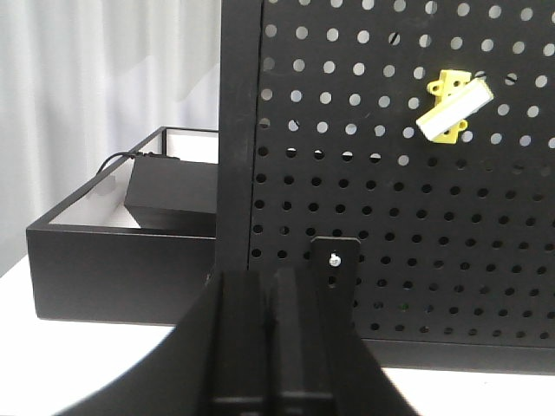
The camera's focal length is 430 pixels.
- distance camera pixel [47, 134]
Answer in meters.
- 0.92 m
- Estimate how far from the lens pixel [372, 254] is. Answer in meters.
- 0.25 m
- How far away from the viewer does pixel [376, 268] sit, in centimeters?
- 26 cm
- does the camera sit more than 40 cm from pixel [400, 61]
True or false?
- false
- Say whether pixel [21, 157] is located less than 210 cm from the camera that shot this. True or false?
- true
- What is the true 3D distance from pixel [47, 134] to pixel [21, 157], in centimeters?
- 8 cm
